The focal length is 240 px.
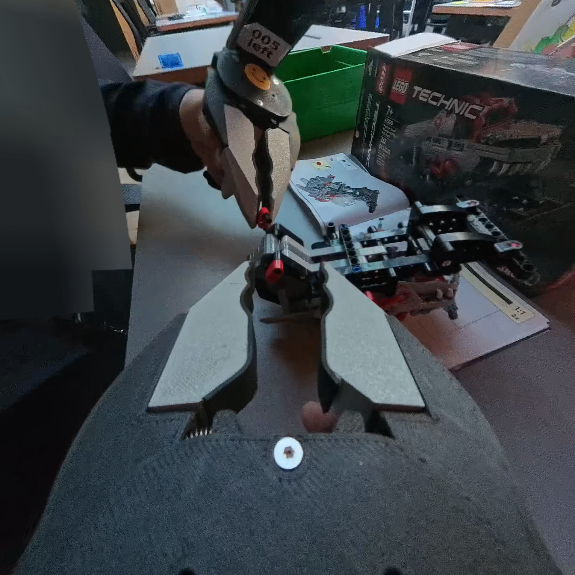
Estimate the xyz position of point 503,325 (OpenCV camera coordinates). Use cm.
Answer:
(19.1, 3.4, 21.3)

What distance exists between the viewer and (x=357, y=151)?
41.6 centimetres

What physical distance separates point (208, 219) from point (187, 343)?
1.004 feet

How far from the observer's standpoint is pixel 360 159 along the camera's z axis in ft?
1.352

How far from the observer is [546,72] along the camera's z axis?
19.3 cm

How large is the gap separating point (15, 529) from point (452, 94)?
1.888 ft

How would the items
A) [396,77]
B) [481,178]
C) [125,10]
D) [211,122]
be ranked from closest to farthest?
[211,122] < [481,178] < [396,77] < [125,10]

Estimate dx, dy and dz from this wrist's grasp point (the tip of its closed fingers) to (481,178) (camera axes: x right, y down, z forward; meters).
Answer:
(0.185, -0.090, 0.077)

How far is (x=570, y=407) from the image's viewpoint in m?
0.172

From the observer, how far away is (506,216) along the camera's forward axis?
0.220 metres

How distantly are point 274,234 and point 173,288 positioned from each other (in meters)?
0.158

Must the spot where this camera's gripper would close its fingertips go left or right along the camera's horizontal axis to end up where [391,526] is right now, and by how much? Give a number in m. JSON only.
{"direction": "right", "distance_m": 0.018}

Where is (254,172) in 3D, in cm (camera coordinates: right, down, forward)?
(-2.7, -9.4, 19.7)

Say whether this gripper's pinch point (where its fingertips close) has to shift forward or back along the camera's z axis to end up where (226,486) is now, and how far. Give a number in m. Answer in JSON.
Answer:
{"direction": "back", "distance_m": 0.108}

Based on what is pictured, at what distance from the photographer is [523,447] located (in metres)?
0.160

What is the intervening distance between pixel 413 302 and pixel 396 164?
23.4 cm

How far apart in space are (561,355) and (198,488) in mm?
281

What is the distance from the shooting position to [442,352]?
0.203 m

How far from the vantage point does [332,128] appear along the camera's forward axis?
0.487 meters

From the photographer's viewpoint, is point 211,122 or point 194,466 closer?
point 194,466

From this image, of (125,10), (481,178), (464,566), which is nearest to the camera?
(464,566)

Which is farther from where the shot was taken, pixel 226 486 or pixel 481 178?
pixel 481 178

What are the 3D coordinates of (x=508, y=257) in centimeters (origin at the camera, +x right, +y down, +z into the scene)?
(13.0, -1.8, 14.2)

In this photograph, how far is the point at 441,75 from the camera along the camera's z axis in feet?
0.764

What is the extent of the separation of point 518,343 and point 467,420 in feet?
0.682

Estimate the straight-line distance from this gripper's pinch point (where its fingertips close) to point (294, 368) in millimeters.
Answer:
99
